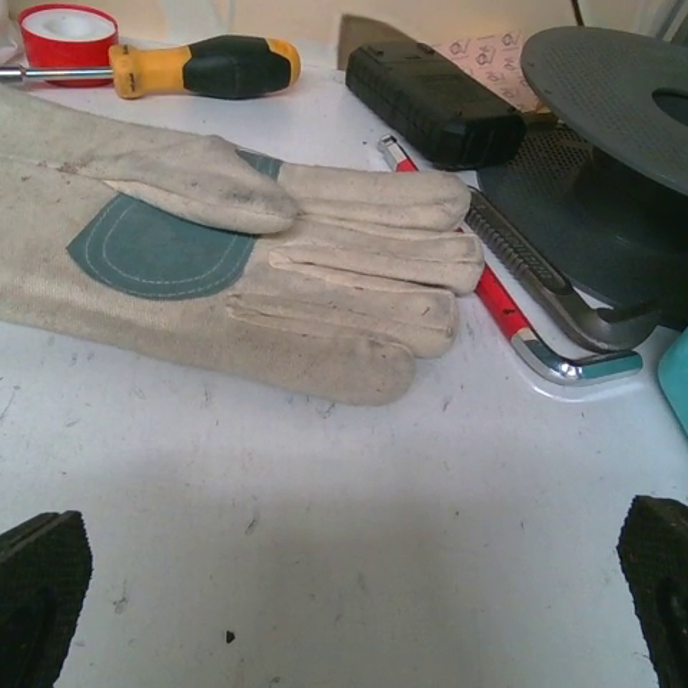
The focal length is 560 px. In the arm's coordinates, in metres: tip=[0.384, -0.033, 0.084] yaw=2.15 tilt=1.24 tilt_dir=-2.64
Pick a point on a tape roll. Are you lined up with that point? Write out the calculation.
Tape roll: at (65, 35)
Going straight down, the gripper lands at: (288, 649)
Offset right in the image ~ -0.151 m
Offset up in the image ~ 0.290 m
Image right, in the arm's axes = (cos(yaw), sin(yaw)) = (cos(2.15), sin(2.15)) = (-0.547, 0.837)
Image up, in the arm's axes = (-sin(yaw), cos(yaw)) = (-0.837, -0.547)
Move = offset right * image right + offset up * image up = -0.151 * (-0.547, 0.837) + 0.290 * (-0.837, -0.547) = (-0.160, -0.285) m
Target = tip + move = (0.384, -0.033) + (-0.160, -0.285) = (0.224, -0.318) m
Length of the move = sqrt((-0.160)**2 + (-0.285)**2) = 0.327 m
Lined up (within 0.02 m)? 0.327 >= 0.02, so no
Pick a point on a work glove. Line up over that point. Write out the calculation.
Work glove: at (189, 250)
Going straight down, the gripper lands at: (288, 649)
Offset right in the image ~ -0.052 m
Offset up in the image ~ 0.139 m
Image right, in the arm's axes = (cos(yaw), sin(yaw)) = (cos(2.15), sin(2.15)) = (-0.547, 0.837)
Image up, in the arm's axes = (-sin(yaw), cos(yaw)) = (-0.837, -0.547)
Move = offset right * image right + offset up * image up = -0.052 * (-0.547, 0.837) + 0.139 * (-0.837, -0.547) = (-0.088, -0.120) m
Target = tip + move = (0.384, -0.033) + (-0.088, -0.120) = (0.296, -0.153) m
Length of the move = sqrt((-0.088)**2 + (-0.120)**2) = 0.149 m
Lined up before moving (within 0.02 m)? 0.149 >= 0.02, so no
